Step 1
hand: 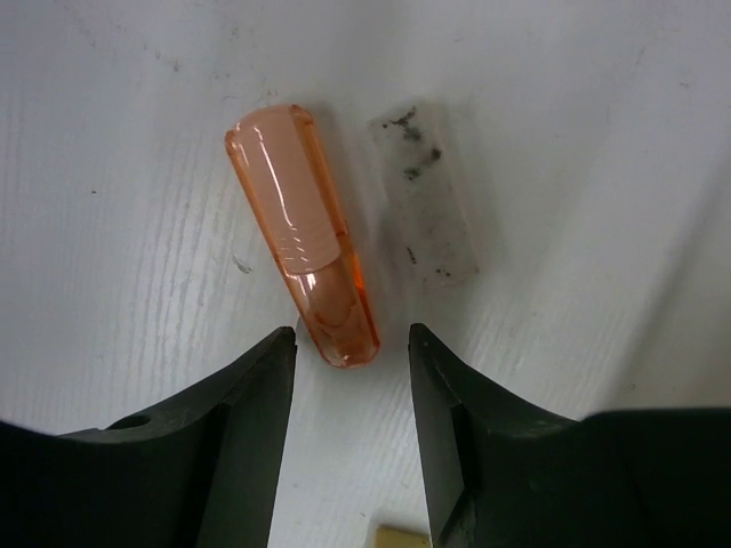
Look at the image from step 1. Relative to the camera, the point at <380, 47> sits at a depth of 13.2 centimeters.
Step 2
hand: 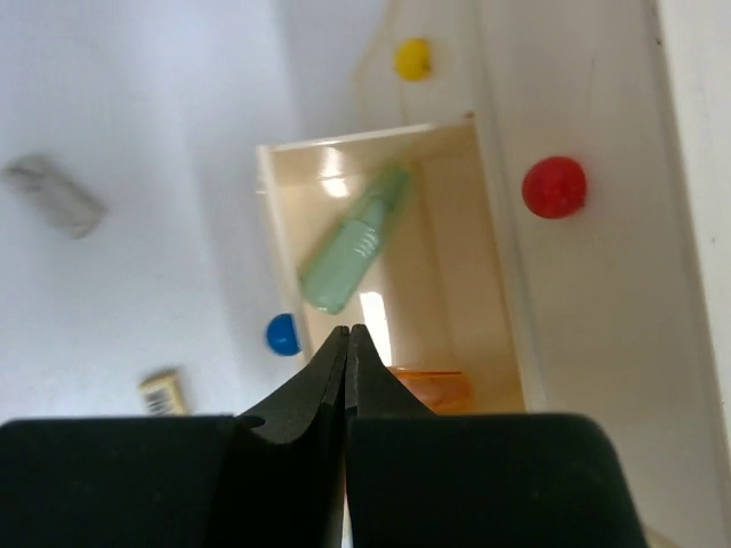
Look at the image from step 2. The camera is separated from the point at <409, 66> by 20.8 centimeters.
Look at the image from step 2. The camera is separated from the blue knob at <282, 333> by 19.5 centimeters.
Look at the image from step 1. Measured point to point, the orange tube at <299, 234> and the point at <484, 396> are 7.4 centimeters apart.
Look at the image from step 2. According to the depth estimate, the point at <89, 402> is 28.3 centimeters from the camera.
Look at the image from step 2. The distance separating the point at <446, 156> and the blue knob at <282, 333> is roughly 11.6 centimeters.
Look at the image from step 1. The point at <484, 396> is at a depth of 8.7 centimeters.
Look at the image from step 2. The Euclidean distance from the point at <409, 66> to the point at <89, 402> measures 27.4 centimeters.
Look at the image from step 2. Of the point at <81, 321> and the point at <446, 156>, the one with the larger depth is the point at <81, 321>.
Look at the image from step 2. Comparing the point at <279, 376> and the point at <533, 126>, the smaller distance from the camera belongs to the point at <533, 126>.
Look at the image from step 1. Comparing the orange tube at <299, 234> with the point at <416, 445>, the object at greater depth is the point at <416, 445>.
